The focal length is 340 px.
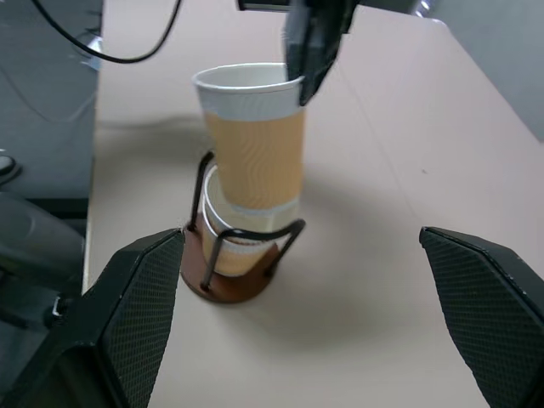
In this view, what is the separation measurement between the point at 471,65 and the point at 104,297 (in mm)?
926

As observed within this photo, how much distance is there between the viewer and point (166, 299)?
0.086m

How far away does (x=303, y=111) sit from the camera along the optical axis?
0.200 m

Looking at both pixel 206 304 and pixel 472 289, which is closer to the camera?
pixel 472 289

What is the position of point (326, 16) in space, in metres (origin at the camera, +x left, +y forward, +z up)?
(-0.033, 0.185, 0.105)

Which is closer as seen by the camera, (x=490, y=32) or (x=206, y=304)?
(x=206, y=304)

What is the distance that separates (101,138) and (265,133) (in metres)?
0.263

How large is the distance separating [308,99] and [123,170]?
0.250m

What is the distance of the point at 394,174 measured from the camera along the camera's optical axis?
1.576 feet

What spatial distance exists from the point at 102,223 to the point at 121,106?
0.533 ft

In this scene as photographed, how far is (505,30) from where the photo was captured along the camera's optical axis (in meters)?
0.858

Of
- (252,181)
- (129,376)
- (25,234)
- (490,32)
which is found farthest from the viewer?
(490,32)

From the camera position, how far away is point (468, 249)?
0.260ft

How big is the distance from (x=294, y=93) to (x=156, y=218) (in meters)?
0.217

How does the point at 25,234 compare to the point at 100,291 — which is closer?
the point at 100,291

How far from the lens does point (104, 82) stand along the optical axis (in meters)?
0.420

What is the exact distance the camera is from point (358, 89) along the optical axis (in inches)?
22.44

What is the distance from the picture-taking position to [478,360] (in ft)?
0.245

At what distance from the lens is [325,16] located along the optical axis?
18.6cm

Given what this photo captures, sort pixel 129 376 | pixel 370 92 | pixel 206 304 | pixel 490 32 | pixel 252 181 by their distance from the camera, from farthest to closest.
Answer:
pixel 490 32
pixel 370 92
pixel 206 304
pixel 252 181
pixel 129 376

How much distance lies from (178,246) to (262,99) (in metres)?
0.108

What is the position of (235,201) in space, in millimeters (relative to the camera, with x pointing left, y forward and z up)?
(22, 229, 2)

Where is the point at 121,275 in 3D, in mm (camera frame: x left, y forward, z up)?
(30, 68, -15)
